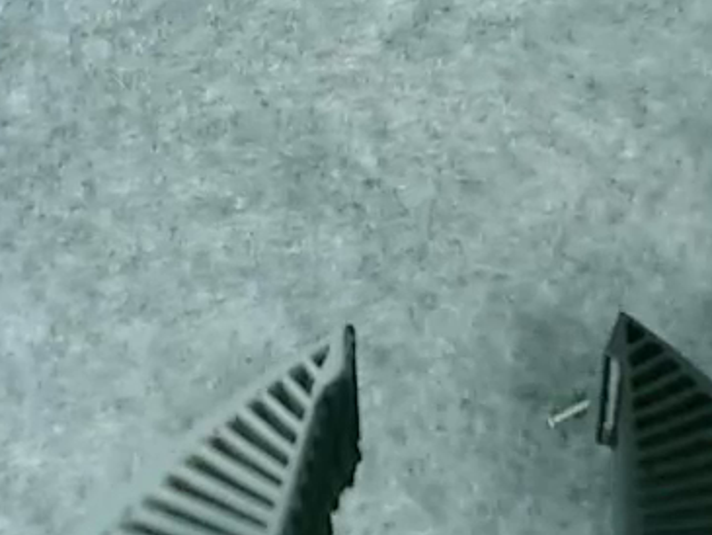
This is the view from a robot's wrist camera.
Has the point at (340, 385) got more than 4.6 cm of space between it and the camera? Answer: Yep
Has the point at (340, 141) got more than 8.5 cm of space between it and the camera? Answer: Yep
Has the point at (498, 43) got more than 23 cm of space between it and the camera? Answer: Nope
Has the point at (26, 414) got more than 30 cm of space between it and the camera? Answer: Nope
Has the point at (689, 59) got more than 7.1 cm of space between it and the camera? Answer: Yep
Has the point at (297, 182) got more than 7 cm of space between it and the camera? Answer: Yep
